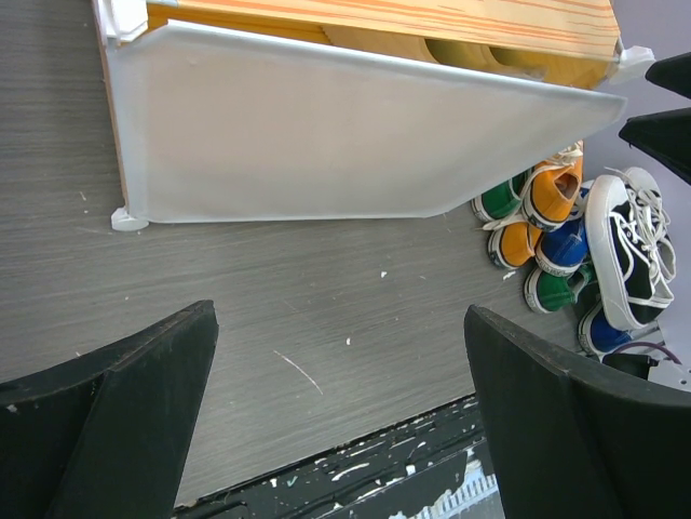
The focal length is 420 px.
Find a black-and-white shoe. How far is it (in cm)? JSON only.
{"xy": [622, 233], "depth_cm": 63.5}
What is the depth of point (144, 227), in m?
0.466
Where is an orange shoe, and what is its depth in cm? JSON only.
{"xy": [512, 243], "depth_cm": 64.4}
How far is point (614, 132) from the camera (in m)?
0.830
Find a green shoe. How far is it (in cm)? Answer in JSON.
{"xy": [547, 292], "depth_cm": 66.1}
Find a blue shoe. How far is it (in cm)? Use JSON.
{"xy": [598, 337], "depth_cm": 69.6}
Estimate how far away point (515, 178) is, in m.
0.652
